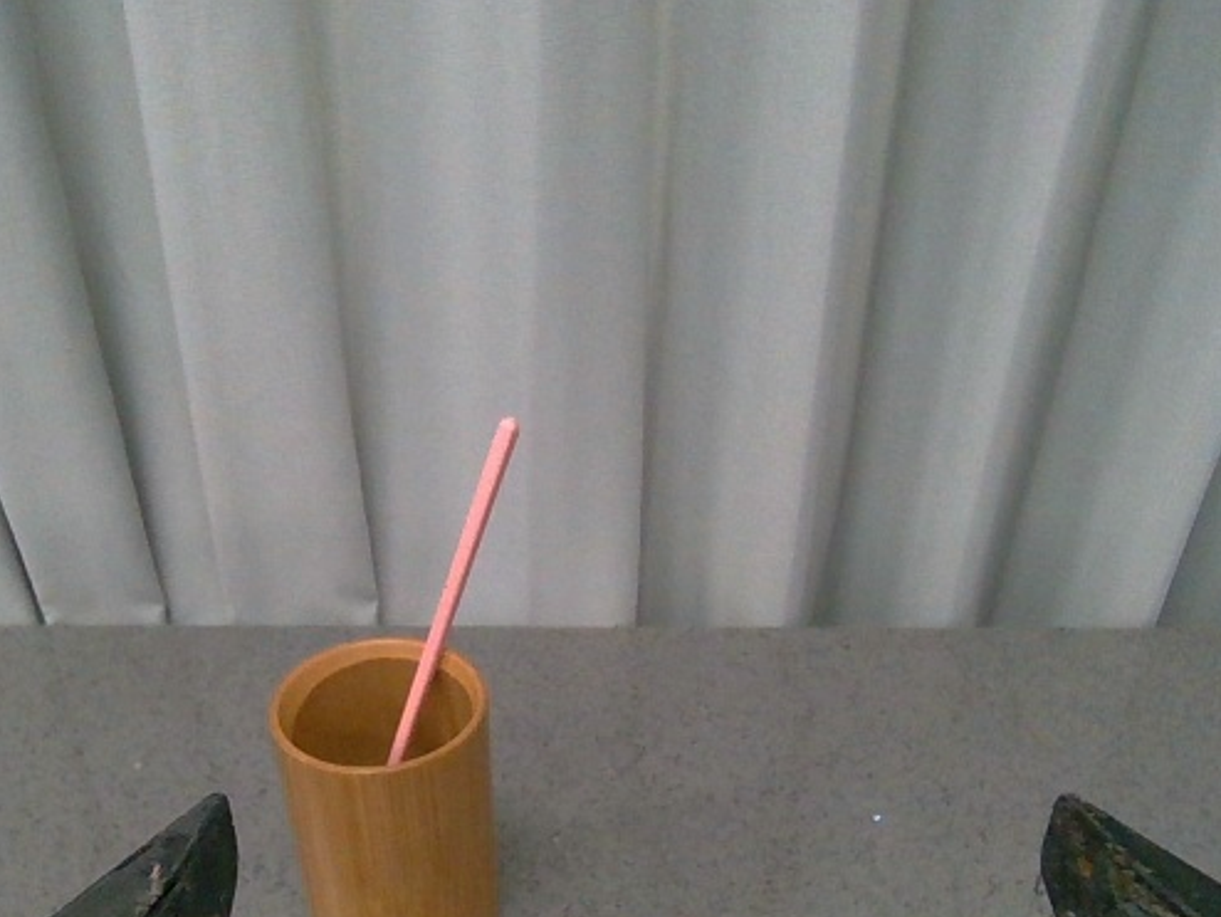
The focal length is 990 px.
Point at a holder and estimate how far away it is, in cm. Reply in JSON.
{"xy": [386, 819], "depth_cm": 34.6}
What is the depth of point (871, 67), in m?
0.490
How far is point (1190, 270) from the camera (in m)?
0.547
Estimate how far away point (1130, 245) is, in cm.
55.9
